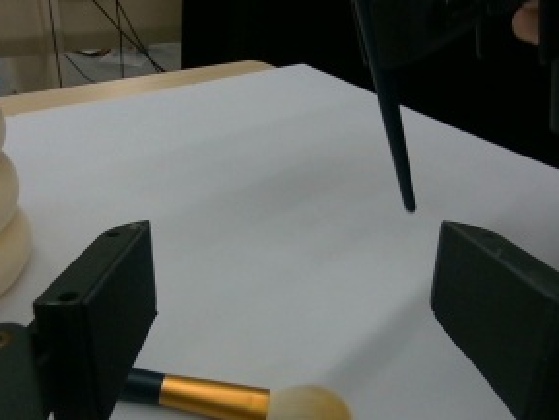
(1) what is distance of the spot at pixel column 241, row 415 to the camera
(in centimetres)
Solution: 17 cm.
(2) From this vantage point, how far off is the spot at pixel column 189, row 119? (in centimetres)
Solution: 42 cm.
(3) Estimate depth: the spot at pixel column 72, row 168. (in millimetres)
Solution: 314 mm.
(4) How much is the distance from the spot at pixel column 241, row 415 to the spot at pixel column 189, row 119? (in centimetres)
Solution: 31 cm.
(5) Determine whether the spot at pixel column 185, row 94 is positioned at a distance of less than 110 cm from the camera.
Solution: Yes.
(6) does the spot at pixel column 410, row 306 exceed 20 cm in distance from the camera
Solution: Yes.
